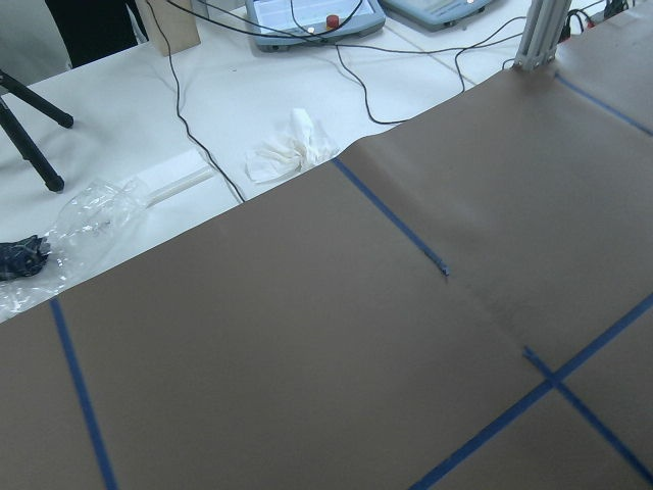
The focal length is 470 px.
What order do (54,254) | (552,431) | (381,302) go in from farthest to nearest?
1. (54,254)
2. (381,302)
3. (552,431)

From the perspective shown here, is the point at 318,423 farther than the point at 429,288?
No

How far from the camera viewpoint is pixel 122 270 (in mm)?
574

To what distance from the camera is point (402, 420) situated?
45.2 cm

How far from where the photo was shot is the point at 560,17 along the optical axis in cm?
71.3

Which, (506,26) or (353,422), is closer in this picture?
(353,422)

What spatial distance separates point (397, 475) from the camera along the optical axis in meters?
0.423

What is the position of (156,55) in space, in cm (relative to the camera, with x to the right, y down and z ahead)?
(-37.7, -42.6, 105.0)

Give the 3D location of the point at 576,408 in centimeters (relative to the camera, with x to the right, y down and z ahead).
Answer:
(23.8, 15.3, 45.1)

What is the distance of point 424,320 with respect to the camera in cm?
51.5

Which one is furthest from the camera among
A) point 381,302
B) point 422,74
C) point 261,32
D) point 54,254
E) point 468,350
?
point 261,32

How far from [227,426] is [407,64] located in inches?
31.93

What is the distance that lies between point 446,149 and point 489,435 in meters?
0.392

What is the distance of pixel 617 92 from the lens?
2.403 feet

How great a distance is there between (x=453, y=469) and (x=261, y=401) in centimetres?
18.9

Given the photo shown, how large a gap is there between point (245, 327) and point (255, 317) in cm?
1.5

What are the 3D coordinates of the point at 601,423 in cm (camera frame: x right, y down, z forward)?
(25.6, 16.4, 44.1)

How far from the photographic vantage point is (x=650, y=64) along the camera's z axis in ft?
2.531

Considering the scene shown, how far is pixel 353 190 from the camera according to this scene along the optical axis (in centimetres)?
63.7

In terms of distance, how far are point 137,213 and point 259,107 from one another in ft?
1.075

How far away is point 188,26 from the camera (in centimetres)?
103.3

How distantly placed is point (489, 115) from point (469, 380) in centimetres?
42.1

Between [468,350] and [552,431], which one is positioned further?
[468,350]
